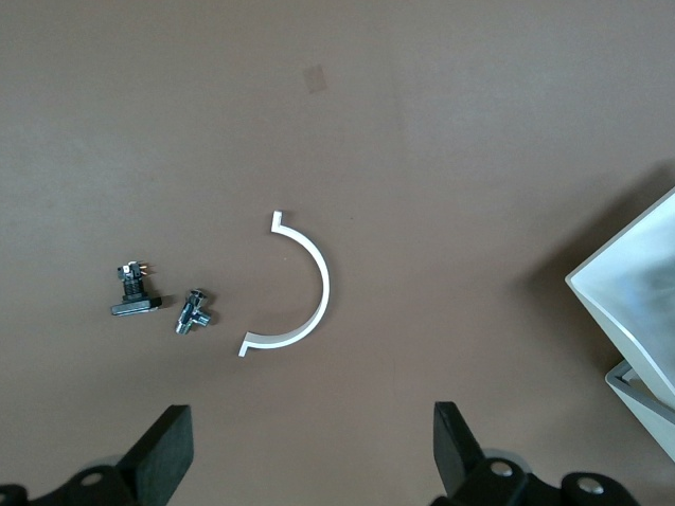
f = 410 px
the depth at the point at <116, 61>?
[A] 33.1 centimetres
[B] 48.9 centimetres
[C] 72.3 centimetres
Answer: [B] 48.9 centimetres
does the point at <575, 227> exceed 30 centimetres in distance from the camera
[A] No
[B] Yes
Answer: [B] Yes
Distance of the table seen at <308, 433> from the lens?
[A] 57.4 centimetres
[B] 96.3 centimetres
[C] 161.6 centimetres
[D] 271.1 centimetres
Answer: [A] 57.4 centimetres
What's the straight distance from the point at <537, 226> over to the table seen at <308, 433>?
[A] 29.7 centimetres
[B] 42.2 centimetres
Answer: [B] 42.2 centimetres
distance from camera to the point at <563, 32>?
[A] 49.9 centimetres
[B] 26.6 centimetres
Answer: [A] 49.9 centimetres
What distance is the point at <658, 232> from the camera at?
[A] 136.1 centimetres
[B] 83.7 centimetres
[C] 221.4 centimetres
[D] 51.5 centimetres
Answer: [D] 51.5 centimetres
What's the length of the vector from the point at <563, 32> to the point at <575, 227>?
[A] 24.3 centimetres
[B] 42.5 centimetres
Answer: [A] 24.3 centimetres
